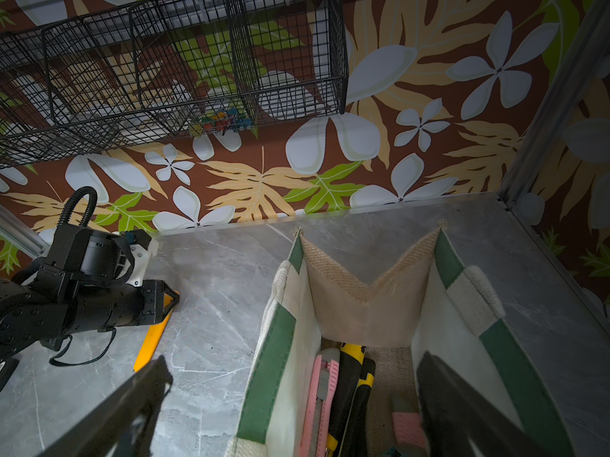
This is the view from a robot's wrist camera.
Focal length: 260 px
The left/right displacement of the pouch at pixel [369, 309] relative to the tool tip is 0.076 m to the right.
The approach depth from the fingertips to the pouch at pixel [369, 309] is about 0.119 m.
